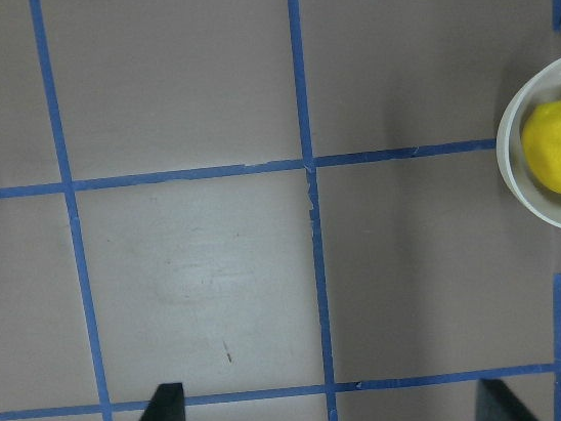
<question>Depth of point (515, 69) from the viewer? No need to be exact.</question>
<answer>Roughly 45 centimetres from the viewpoint.</answer>
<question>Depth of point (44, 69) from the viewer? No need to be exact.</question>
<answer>Roughly 46 centimetres from the viewpoint.</answer>
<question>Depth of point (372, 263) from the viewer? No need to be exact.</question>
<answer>Roughly 48 centimetres from the viewpoint.</answer>
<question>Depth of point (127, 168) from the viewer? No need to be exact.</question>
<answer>Roughly 47 centimetres from the viewpoint.</answer>
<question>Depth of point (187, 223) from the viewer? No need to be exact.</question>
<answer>Roughly 48 centimetres from the viewpoint.</answer>
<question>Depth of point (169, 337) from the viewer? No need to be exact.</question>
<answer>Roughly 50 centimetres from the viewpoint.</answer>
